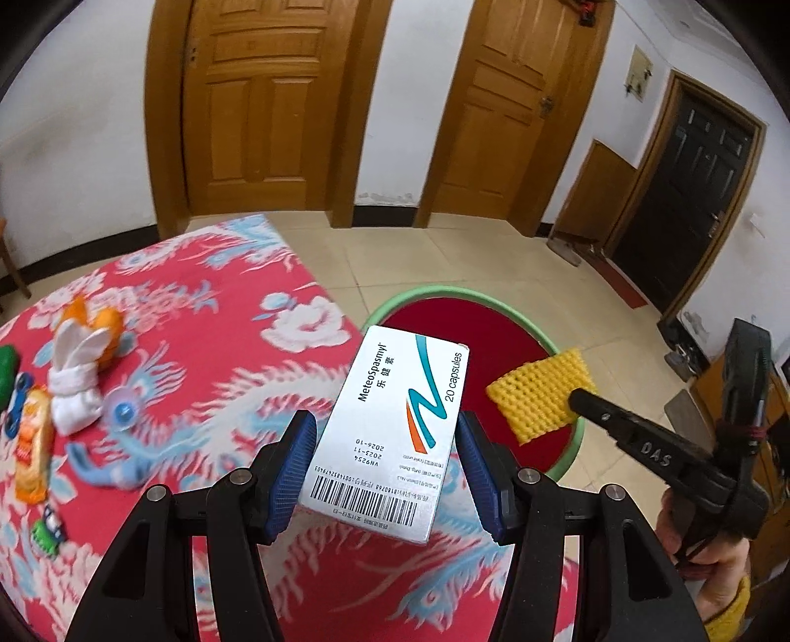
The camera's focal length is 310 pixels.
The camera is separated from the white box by 4.0 inches.
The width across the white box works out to 1.8 inches.
